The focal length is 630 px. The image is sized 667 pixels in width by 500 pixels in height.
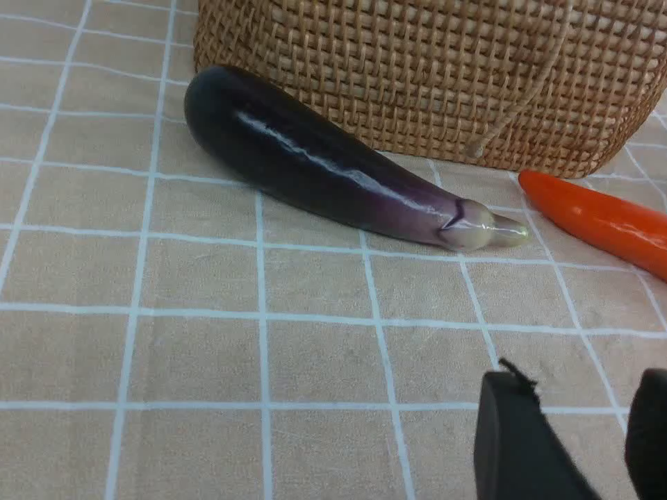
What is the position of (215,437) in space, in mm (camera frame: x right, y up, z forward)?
(-39, -63, 208)

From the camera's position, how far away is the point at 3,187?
0.263m

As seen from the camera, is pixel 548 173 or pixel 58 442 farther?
pixel 548 173

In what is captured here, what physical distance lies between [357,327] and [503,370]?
0.213 feet

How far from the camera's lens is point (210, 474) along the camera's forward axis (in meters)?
0.199

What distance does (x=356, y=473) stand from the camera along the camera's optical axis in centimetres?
21.2

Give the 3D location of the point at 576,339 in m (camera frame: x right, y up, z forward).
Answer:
(0.110, -0.040, 0.284)

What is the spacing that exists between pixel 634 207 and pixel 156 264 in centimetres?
23.4

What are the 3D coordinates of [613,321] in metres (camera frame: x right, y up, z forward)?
(0.132, -0.034, 0.297)

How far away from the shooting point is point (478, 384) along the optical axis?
0.252 meters

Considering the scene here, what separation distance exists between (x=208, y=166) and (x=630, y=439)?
236mm

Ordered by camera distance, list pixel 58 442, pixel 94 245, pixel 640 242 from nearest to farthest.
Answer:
1. pixel 58 442
2. pixel 94 245
3. pixel 640 242

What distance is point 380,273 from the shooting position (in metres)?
0.282

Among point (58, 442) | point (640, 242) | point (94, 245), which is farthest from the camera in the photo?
point (640, 242)

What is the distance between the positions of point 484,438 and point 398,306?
0.532 feet

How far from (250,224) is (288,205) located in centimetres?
2.5

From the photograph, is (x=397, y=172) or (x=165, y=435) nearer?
(x=165, y=435)

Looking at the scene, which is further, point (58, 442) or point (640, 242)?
point (640, 242)

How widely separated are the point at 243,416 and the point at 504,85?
19.9cm

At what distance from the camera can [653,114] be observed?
1.530 ft

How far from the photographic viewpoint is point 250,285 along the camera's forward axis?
25.9 centimetres

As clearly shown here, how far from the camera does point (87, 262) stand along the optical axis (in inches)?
9.73

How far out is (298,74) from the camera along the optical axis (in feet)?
0.976
